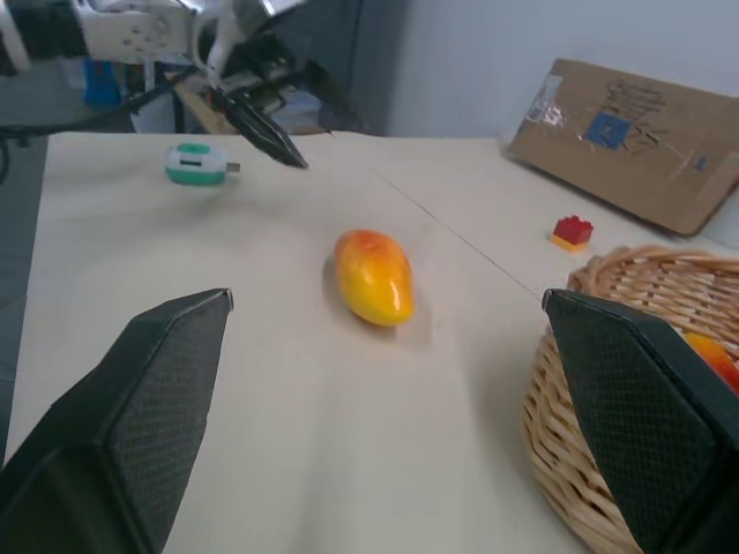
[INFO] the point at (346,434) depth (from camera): 24.7 cm
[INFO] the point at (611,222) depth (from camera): 62.8 cm
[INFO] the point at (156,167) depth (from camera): 51.4 cm
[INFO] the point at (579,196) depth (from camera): 70.2 cm
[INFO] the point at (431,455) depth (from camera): 24.3 cm
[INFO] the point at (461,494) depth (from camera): 22.4 cm
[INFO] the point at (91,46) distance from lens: 35.1 cm
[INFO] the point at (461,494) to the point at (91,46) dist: 40.6 cm
